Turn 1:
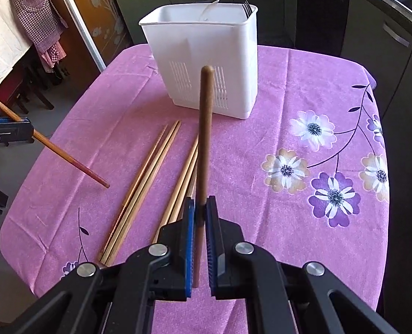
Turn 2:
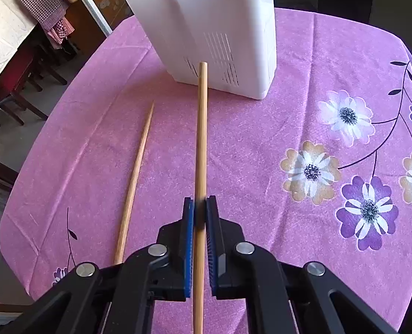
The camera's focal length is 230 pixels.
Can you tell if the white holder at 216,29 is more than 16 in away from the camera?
no

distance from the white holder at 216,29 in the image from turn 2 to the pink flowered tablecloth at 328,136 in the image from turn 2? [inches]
Somewhere around 6.1 in.

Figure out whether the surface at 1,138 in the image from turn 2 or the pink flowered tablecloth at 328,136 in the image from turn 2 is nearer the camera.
The pink flowered tablecloth at 328,136 in the image from turn 2 is closest.

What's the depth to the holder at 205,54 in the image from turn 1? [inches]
The depth is 9.8 in.

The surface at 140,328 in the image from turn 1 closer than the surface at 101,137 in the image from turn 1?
yes

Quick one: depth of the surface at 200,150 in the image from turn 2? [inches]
About 5.3 in.

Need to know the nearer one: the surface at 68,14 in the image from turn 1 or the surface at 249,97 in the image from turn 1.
The surface at 249,97 in the image from turn 1 is closer to the camera.

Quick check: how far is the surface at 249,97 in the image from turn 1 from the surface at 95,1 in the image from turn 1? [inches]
Estimated: 58.0 in.

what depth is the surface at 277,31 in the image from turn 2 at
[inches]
I'd say 11.6 in.

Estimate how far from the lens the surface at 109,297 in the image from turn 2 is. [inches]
2.6 in, roughly.

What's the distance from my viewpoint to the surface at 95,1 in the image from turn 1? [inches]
It's roughly 42.3 in from the lens.

